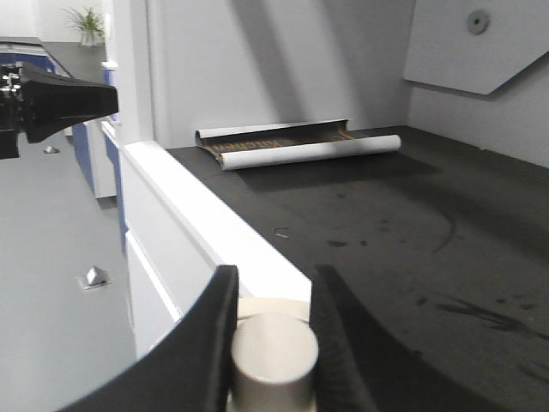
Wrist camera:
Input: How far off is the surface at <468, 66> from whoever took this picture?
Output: 102.0 centimeters
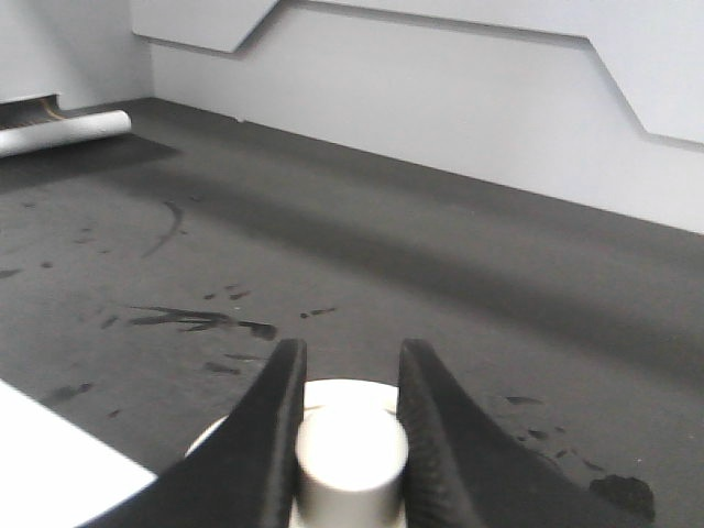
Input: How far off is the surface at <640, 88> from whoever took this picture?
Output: 73.8 centimeters
